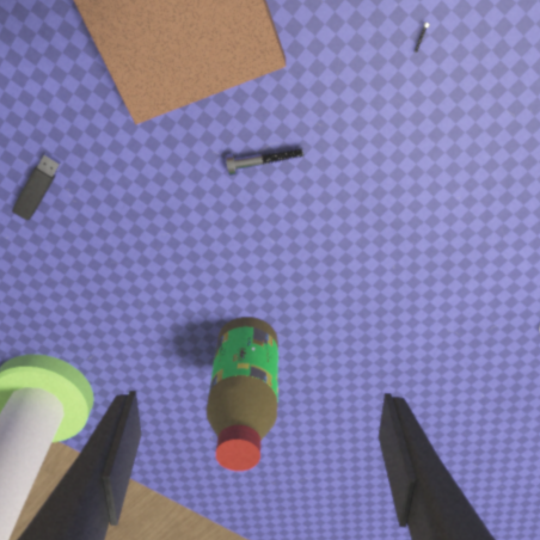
### Between the box located at (x=179, y=18) and the USB stick located at (x=36, y=188), what's closest to the camera?
A: the USB stick
B: the box
B

### From where the camera is, is the bolt located at (x=259, y=159) the more distant one compared to the spot at pixel (x=60, y=305)?
A: Yes
B: No
B

### how far away is the bottle located at (x=243, y=391) from the camera in this shot
A: 0.39 m
B: 0.57 m
A

### is the camera less than 0.2 m away from the spot at pixel (x=200, y=384)
A: Yes
B: No
B

### Of the spot at pixel (x=323, y=232) and the spot at pixel (x=71, y=459), which sits deeper in the scene?
A: the spot at pixel (x=71, y=459)
B: the spot at pixel (x=323, y=232)
A

### What's the depth of the spot at pixel (x=407, y=243) in this frame?
A: 0.43 m
B: 0.66 m
A

